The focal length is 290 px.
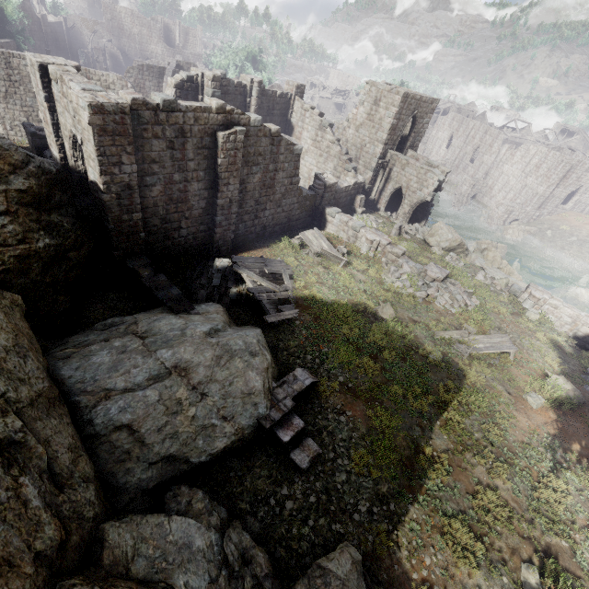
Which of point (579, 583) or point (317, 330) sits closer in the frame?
point (579, 583)

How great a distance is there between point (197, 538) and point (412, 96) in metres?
31.6

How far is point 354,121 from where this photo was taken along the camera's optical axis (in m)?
28.5

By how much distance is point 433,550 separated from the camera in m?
7.64

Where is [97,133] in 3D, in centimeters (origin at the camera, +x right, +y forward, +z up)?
(-657, 980, 534)

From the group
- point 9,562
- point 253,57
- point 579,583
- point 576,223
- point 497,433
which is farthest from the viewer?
point 253,57

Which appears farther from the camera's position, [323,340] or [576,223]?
[576,223]

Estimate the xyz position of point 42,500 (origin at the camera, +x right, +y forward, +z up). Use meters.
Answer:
(-4.37, 5.11, -3.57)

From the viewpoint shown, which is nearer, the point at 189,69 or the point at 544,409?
the point at 544,409

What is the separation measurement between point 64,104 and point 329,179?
15.7m

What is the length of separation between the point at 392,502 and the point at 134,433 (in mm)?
7382

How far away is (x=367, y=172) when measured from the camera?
1135 inches

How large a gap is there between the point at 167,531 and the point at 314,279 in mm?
12733

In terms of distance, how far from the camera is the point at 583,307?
2684cm

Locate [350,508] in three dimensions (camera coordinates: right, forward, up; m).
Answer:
(1.52, 8.06, -5.86)

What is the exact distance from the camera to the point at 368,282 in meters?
17.8

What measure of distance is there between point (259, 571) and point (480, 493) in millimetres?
6863

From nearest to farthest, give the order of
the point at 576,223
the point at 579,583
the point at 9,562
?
the point at 9,562 < the point at 579,583 < the point at 576,223

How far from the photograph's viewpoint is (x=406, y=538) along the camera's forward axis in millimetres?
7785

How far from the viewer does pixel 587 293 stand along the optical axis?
2727 centimetres

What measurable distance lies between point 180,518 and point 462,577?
7075 mm

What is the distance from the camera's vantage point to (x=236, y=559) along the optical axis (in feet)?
20.4

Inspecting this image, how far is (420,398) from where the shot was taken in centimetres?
1152
